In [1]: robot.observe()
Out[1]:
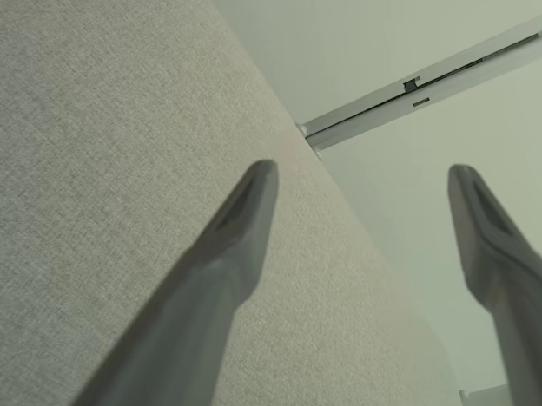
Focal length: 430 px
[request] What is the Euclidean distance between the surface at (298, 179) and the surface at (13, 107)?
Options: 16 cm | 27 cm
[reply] 27 cm
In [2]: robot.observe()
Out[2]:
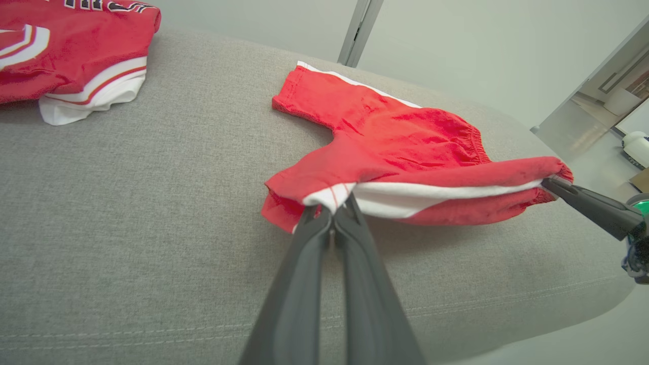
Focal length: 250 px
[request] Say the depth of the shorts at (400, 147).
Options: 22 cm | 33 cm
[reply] 33 cm
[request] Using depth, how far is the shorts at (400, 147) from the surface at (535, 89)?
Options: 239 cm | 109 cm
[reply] 109 cm
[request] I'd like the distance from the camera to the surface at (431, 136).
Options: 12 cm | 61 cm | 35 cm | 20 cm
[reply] 35 cm
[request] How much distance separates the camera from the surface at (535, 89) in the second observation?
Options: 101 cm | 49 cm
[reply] 101 cm
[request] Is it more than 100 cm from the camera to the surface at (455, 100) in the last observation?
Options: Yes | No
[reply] No
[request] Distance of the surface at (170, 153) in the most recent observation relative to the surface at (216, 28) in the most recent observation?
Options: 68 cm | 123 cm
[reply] 68 cm
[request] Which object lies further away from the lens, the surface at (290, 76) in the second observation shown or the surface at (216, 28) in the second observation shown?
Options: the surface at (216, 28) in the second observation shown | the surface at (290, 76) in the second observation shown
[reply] the surface at (216, 28) in the second observation shown
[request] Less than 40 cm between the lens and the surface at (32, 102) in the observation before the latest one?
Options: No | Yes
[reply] Yes
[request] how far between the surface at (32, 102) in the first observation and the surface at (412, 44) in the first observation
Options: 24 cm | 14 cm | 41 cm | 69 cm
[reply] 69 cm
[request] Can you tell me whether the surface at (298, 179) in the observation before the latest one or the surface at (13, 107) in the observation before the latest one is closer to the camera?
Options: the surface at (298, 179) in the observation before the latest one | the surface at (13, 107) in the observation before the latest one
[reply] the surface at (13, 107) in the observation before the latest one
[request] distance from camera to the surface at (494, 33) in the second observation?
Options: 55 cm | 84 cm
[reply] 84 cm
